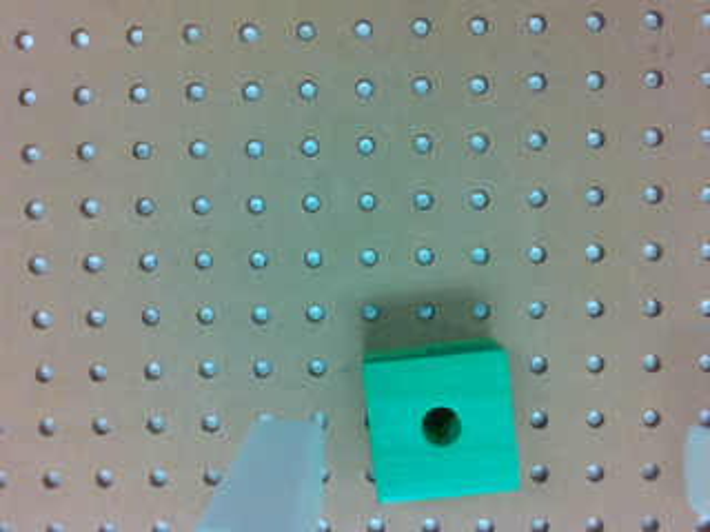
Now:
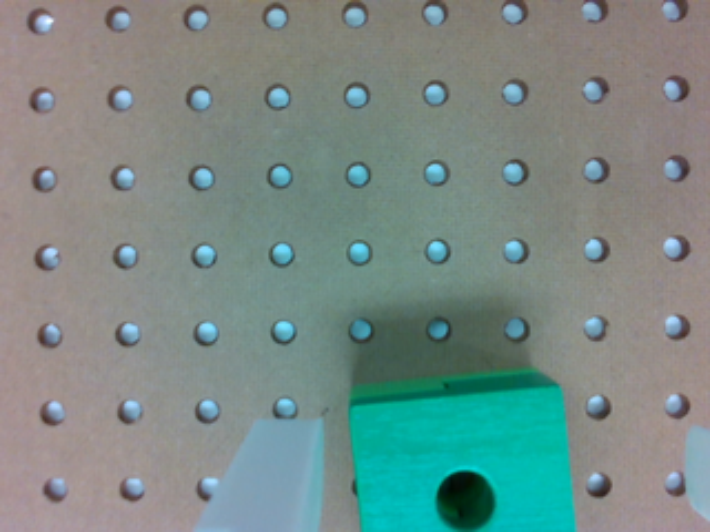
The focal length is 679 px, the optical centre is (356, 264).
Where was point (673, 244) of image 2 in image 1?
[593, 250]
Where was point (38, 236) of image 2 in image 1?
[141, 247]
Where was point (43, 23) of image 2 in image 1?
[140, 93]
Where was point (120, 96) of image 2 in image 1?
[197, 147]
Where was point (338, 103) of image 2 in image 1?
[352, 151]
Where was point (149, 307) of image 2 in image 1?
[220, 296]
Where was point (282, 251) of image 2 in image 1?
[314, 256]
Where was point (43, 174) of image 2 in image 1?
[142, 203]
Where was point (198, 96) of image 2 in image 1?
[252, 146]
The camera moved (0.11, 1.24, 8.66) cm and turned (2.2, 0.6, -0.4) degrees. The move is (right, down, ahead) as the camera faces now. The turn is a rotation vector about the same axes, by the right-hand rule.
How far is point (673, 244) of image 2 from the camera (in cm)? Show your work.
Same point in image 1: (593, 250)
Lens distortion: small
Corrected for the turn = (593, 250) rotated by (-2.2, -0.6, 0.4) degrees = (585, 278)
Parallax in x = 585 - 673 = -88 px
Pixels from centre = 585 - 356 = 229 px
Depth = (focal length * move right - pixels from centre * move ahead) / parallax = (679 * 0.11 - 229 * 8.66) / (-88) = (74.69 - 1983.14) / (-88) = -1908.45 / (-88) = 21.7 cm
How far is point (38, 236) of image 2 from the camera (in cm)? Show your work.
Same point in image 1: (141, 247)
Lens distortion: small
Corrected for the turn = (141, 247) rotated by (-2.2, -0.6, 0.4) degrees = (133, 272)
Parallax in x = 133 - 38 = 95 px
Pixels from centre = 133 - 356 = -223 px
Depth = (focal length * move right - pixels from centre * move ahead) / parallax = (679 * 0.11 - (-223) * 8.66) / 95 = (74.69 - (-1931.18)) / 95 = 2005.87 / 95 = 21.1 cm
